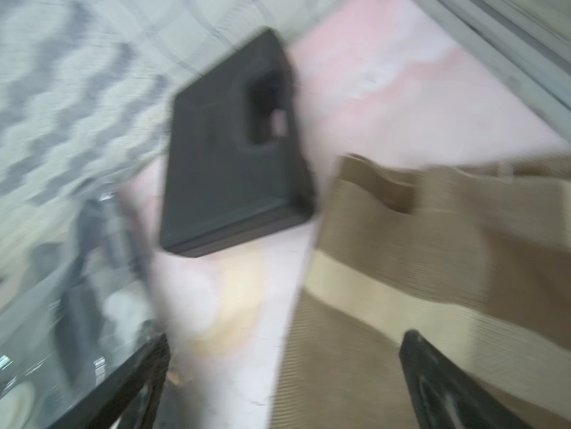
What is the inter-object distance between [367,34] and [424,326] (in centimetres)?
30.4

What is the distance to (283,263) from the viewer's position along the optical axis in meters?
0.259

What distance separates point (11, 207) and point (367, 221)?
70.5cm

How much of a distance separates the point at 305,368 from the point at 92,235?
15.34 inches

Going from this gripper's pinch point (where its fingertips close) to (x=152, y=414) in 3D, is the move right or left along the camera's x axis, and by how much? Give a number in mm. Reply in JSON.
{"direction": "left", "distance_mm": 46}

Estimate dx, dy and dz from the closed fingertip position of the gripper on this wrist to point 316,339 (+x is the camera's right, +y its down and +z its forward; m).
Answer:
(0.025, 0.041, 0.092)

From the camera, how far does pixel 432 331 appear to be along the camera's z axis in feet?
0.494

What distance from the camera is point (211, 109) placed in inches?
11.43

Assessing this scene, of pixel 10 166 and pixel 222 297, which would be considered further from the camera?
pixel 10 166

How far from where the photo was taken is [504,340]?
129 mm

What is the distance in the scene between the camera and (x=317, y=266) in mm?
189

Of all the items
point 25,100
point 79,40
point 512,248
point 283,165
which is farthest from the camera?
point 25,100

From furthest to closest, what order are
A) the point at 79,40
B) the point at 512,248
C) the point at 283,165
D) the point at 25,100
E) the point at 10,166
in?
the point at 10,166
the point at 25,100
the point at 79,40
the point at 283,165
the point at 512,248

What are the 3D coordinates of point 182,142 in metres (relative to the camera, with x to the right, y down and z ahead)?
(-0.131, -0.085, 0.300)

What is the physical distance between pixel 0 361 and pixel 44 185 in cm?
29.7

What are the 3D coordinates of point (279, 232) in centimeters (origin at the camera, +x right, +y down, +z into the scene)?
(-0.7, 1.8, 26.4)

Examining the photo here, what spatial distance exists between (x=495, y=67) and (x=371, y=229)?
0.192 meters

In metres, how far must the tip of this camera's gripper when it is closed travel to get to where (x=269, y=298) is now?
0.163

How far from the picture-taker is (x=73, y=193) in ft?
1.653

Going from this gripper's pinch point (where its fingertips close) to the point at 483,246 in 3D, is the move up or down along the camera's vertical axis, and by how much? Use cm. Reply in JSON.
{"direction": "up", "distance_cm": 3.2}

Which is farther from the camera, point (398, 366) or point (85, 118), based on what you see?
point (85, 118)

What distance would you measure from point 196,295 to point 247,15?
1.210ft

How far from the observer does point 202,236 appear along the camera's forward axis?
25.1 centimetres

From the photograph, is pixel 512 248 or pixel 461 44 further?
pixel 461 44

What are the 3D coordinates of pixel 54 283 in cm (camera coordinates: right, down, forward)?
(-38.5, 10.7, 39.4)

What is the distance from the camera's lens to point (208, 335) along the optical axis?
0.918 ft

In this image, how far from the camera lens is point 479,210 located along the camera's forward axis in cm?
15.3
